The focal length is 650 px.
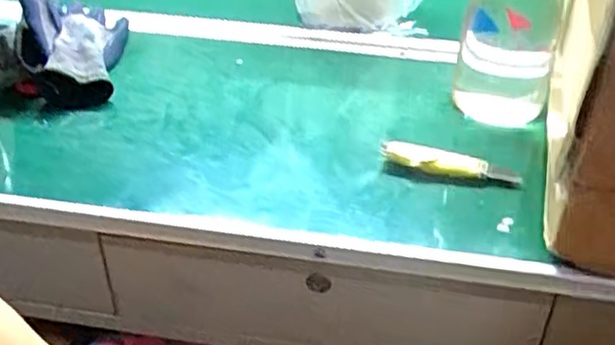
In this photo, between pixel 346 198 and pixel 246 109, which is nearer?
pixel 346 198

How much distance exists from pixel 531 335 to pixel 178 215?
29.4cm

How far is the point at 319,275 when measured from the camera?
525mm

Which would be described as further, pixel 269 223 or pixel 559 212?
pixel 269 223

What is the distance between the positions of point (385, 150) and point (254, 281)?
156 millimetres

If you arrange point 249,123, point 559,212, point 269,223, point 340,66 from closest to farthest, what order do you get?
point 559,212 < point 269,223 < point 249,123 < point 340,66

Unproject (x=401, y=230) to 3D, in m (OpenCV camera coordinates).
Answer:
(0.070, 0.043, 0.486)

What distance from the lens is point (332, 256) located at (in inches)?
18.84

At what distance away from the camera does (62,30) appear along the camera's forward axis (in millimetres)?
694

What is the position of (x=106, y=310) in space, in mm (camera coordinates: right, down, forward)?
(-188, 129, 613)

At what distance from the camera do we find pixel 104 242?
56.6 centimetres

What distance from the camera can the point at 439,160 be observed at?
54.3 centimetres

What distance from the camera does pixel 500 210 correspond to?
0.509 meters

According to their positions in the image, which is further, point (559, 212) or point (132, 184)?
point (132, 184)

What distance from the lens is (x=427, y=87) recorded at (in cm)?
67.1

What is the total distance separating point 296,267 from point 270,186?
0.236 ft

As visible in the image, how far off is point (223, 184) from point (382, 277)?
0.152m

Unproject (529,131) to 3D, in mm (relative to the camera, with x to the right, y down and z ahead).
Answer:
(201, -37, 593)

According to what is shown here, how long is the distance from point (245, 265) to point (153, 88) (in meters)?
0.245

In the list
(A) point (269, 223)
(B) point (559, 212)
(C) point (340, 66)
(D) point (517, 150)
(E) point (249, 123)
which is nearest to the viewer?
(B) point (559, 212)

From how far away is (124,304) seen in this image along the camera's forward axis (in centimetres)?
60.6

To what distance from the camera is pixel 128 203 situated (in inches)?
20.50

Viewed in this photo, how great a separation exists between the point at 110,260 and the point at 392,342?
25.6 cm
